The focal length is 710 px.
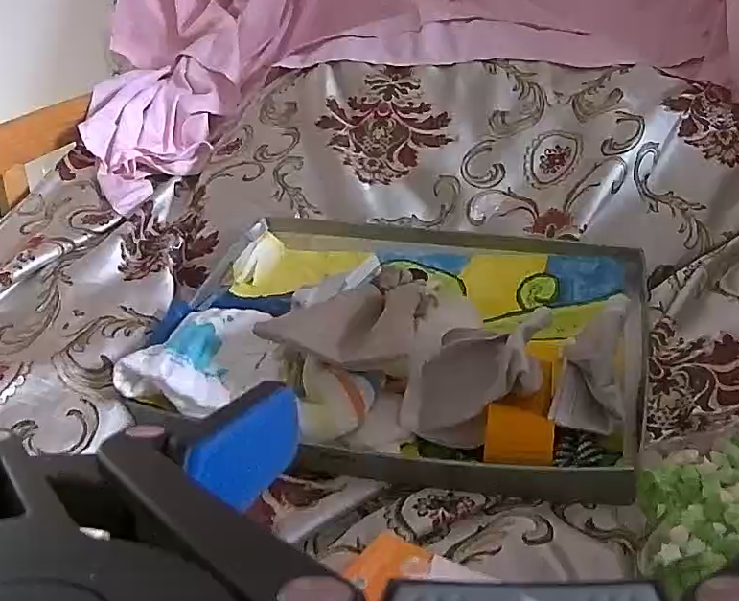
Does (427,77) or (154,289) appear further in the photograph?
(427,77)

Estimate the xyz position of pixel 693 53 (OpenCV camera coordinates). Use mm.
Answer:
(453, -350, 891)

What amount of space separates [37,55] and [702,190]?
1.31 m

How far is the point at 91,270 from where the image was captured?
60.0 centimetres

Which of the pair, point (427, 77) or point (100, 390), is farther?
point (427, 77)

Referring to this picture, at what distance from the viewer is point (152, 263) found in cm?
64.3

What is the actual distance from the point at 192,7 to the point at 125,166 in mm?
445

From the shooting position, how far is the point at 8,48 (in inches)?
52.75

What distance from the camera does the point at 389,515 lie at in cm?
40.5

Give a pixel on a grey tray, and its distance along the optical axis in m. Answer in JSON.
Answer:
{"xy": [460, 473], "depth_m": 0.409}

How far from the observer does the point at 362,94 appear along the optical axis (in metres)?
0.80

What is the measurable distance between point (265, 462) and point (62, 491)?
40mm

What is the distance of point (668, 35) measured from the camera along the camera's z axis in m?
0.91

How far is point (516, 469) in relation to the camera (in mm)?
395

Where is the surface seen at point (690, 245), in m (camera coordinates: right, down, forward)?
(0.287, -0.046, 0.593)

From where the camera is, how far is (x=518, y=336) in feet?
1.34

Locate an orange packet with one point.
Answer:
(393,564)

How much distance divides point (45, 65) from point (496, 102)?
3.444 feet

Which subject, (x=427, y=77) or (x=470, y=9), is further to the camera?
(x=470, y=9)
